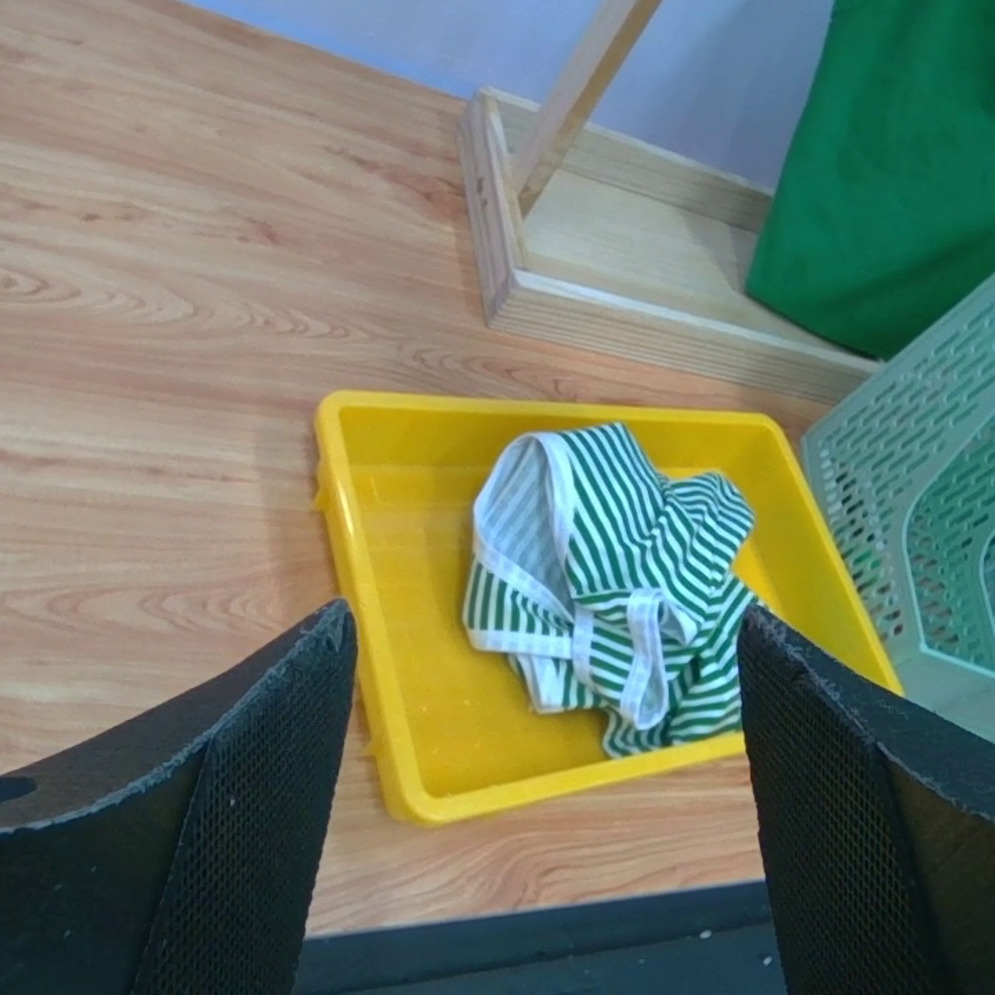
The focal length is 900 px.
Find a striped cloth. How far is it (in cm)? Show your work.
Position in the image: (608, 599)
Edge pixels: (598, 706), (627, 427)
Size in the image = √((627 - 598)² + (706 - 427)²) = 281 px
Actual size ≈ 17.2 cm
Depth = focal length · actual size / size in the image = 900 · 17.2 / 281 = 55.1 cm
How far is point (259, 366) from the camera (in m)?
0.578
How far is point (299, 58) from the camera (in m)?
0.758
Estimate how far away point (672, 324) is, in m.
0.734
